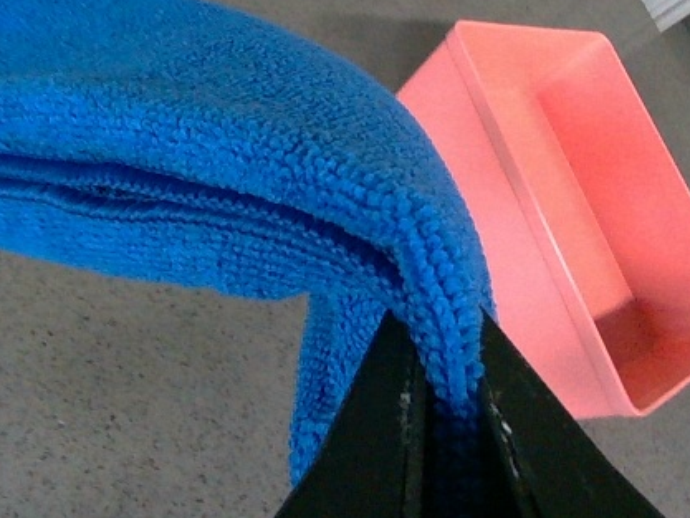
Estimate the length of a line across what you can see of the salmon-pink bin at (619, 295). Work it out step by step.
Actual size ≈ 33.3 cm
Edge pixels: (469, 22), (669, 397)
Apparent size = √((669 − 469)² + (397 − 22)²) = 425 px
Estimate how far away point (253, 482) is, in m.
0.385
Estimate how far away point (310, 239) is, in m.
0.103
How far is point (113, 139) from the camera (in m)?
0.110
